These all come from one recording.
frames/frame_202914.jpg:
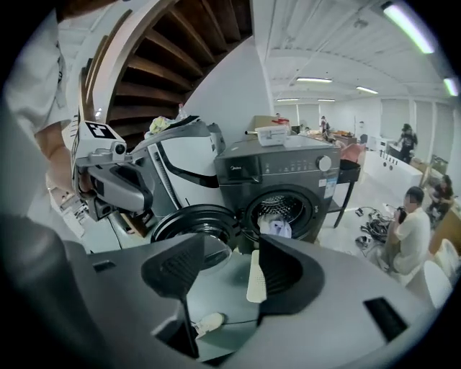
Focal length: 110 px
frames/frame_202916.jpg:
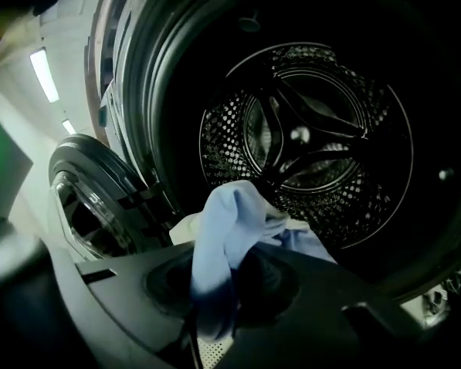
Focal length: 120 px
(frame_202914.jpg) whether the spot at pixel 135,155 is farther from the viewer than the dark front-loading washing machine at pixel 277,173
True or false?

True

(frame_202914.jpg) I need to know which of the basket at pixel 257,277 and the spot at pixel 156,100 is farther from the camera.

The spot at pixel 156,100 is deeper.

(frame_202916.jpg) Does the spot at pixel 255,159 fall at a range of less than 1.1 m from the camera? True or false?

True

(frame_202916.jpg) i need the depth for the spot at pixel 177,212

The spot at pixel 177,212 sits about 0.218 m away.

